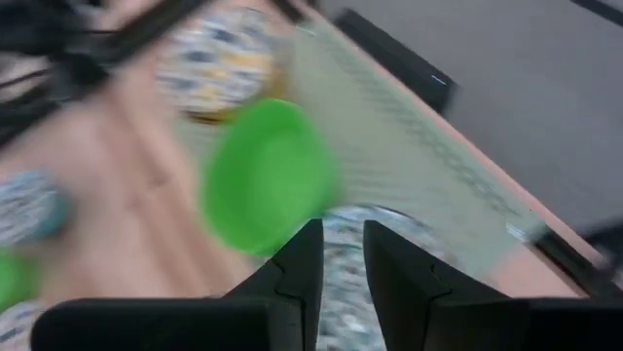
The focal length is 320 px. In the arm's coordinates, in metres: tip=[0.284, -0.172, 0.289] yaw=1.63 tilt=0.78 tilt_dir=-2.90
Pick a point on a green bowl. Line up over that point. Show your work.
Green bowl: at (267, 189)
Where the gripper would land: (365, 292)
Gap right in the image ≈ -0.076 m
Gap up in the image ≈ 0.074 m
Image right, in the arm's axes = (cos(yaw), sin(yaw)) = (cos(1.63), sin(1.63)) = (-0.059, 0.998)
Image up, in the arm's axes = (-sin(yaw), cos(yaw)) = (-0.998, -0.059)
Move = gap right × image right + gap up × image up = -0.076 × (-0.059, 0.998) + 0.074 × (-0.998, -0.059) = (-0.069, -0.080) m
Goal = tip + move = (0.284, -0.172) + (-0.069, -0.080) = (0.215, -0.252) m
Length of the move = √((-0.069)² + (-0.080)²) = 0.106 m
Lined up to begin with (within 0.02 m)? 0.106 ≥ 0.02, so no
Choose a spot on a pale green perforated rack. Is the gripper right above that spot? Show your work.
Pale green perforated rack: at (412, 174)
Where the gripper would land: (365, 292)
Gap right in the image ≈ 0.055 m
Gap up in the image ≈ 0.105 m
Image right, in the arm's axes = (cos(yaw), sin(yaw)) = (cos(1.63), sin(1.63)) = (-0.059, 0.998)
Image up, in the arm's axes = (-sin(yaw), cos(yaw)) = (-0.998, -0.059)
Move = gap right × image right + gap up × image up = 0.055 × (-0.059, 0.998) + 0.105 × (-0.998, -0.059) = (-0.108, 0.049) m
Goal = tip + move = (0.284, -0.172) + (-0.108, 0.049) = (0.176, -0.123) m
Length of the move = √((-0.108)² + 0.049²) = 0.119 m
Lined up (within 0.02 m)? 0.119 ≥ 0.02, so no
